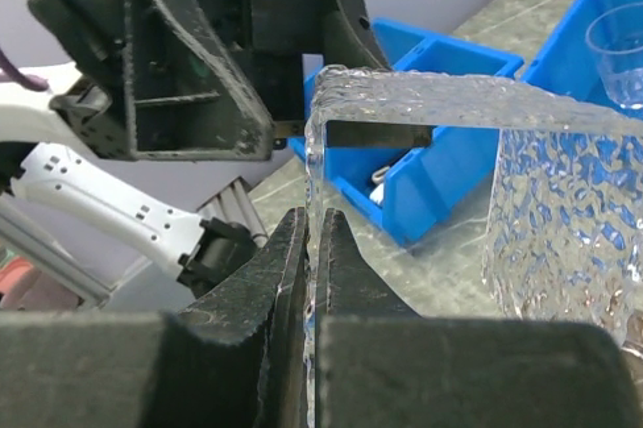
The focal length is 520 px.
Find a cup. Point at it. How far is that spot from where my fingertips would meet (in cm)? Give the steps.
Where the fingertips would meet: at (316, 220), depth ≈ 14.9 cm
Cup: at (629, 24), depth ≈ 59.8 cm
Forward = object depth − fingertip depth = 59.8 − 14.9 = 44.9 cm
Right of the fingertips ≈ 34.8 cm
Down from the fingertips ≈ -17.2 cm
Straight-line distance = √(forward² + right² + down²) = √(44.9² + 34.8² + (-17.2)²) = 59.4 cm
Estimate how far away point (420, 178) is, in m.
0.569
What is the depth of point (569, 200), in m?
0.173
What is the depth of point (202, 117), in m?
0.204
